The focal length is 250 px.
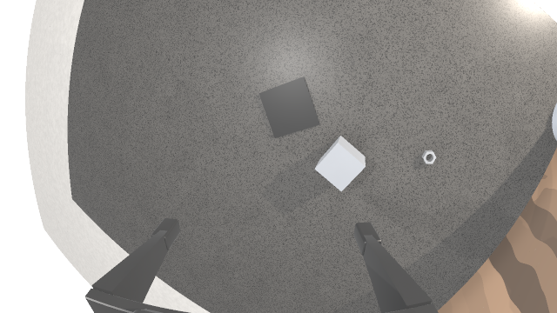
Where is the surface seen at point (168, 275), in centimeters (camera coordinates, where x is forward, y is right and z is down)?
(65.0, -33.2, 35.8)

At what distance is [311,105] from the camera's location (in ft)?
1.253

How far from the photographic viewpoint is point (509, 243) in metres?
0.325

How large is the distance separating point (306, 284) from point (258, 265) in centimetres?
11.5

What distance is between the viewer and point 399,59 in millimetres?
323

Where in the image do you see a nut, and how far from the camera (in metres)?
(425,156), 0.340 metres

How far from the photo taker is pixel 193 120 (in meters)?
0.463

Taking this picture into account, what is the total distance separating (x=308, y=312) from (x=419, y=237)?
31.7 cm

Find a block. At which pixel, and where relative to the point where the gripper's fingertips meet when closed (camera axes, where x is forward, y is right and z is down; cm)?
(341, 163), offset (20.6, 9.6, -3.2)

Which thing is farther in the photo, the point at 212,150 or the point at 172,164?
the point at 172,164

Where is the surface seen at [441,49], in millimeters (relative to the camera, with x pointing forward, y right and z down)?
(297, 244, -159)

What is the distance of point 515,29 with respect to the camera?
236mm

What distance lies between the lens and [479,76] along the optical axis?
285mm

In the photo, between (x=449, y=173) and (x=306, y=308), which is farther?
(x=306, y=308)

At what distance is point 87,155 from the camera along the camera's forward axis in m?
0.633

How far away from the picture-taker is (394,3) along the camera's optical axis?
299 millimetres

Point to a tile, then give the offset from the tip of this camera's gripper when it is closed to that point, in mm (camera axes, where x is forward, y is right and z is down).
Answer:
(289, 108), offset (256, 25, -119)

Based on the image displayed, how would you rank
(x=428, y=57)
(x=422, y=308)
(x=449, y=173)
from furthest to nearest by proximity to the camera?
1. (x=449, y=173)
2. (x=428, y=57)
3. (x=422, y=308)

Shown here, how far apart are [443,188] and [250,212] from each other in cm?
35.6

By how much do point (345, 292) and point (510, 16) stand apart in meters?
0.610
